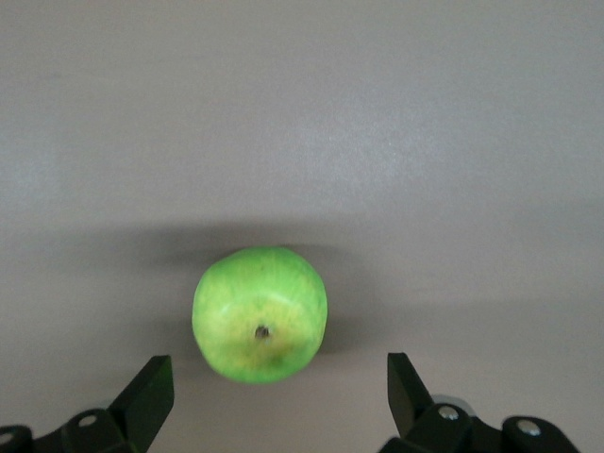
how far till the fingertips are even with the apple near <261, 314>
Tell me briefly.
To be level with the apple near <261, 314>, the gripper must still advance 0.026 m.

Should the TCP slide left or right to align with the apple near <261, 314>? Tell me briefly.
Relative to the end effector, the apple near <261, 314> falls on the left.

